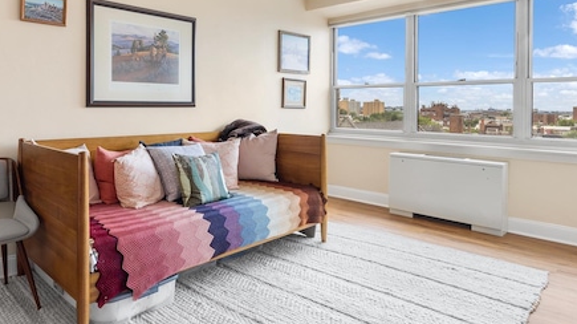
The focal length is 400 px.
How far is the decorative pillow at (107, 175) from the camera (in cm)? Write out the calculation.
Endpoints: (116, 150), (104, 203)
Physical span ≈ 35.8 cm
Span in the image = √((116 - 104)² + (203 - 150)²) = 54 px
Distance from the camera = focal length · physical span / span in the image = 400 · 35.8 / 54 = 265.2 cm
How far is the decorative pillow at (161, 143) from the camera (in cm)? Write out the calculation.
Endpoints: (139, 144), (183, 142)
Physical span ≈ 35.4 cm
Span in the image = √((183 - 139)² + (144 - 142)²) = 44 px
Distance from the camera = focal length · physical span / span in the image = 400 · 35.4 / 44 = 321.8 cm
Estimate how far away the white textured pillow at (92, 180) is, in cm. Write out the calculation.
Endpoints: (76, 146), (100, 203)
Physical span ≈ 40.1 cm
Span in the image = √((100 - 76)² + (203 - 146)²) = 62 px
Distance from the camera = focal length · physical span / span in the image = 400 · 40.1 / 62 = 258.7 cm
